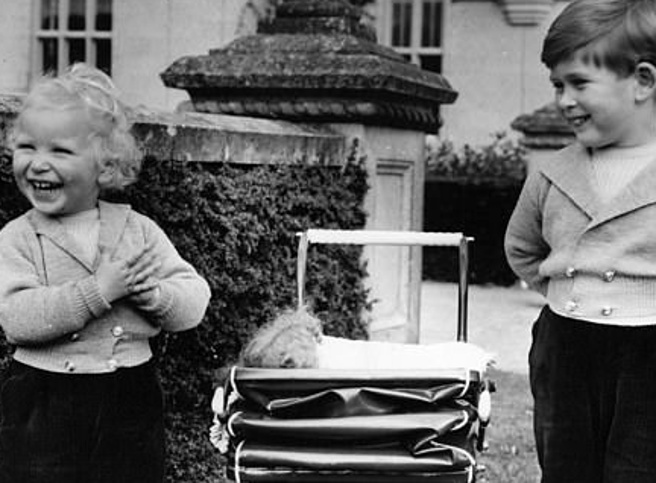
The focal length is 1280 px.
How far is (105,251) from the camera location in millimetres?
3091

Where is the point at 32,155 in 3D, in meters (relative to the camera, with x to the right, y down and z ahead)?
(-0.69, -0.20, 3.03)

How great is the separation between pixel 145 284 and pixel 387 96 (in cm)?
306

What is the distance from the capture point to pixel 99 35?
1852cm

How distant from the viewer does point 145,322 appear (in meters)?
3.14

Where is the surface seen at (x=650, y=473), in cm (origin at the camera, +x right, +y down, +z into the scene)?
(78, 56, 305)

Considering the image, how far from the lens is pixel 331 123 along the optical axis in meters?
5.91

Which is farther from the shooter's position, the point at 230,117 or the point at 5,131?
the point at 230,117

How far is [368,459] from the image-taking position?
2803 mm

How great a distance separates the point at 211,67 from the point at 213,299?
1.53 meters

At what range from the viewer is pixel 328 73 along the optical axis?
5741 millimetres

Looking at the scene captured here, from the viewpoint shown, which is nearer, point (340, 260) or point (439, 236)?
point (439, 236)

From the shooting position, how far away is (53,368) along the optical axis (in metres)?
3.02

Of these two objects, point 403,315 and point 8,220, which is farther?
point 403,315

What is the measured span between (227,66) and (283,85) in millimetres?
289

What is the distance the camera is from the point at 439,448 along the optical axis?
2.81 metres

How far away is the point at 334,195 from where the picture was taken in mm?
5742

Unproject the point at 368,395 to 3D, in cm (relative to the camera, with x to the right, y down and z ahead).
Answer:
(9, 34, 284)

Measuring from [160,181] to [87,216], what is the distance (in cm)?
119

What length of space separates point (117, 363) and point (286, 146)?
7.77ft

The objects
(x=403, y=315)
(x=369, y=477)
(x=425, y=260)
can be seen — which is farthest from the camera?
(x=425, y=260)

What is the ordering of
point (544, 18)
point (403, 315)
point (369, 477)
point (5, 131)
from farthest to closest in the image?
point (544, 18) > point (403, 315) > point (5, 131) > point (369, 477)

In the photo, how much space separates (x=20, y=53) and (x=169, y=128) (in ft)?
49.7
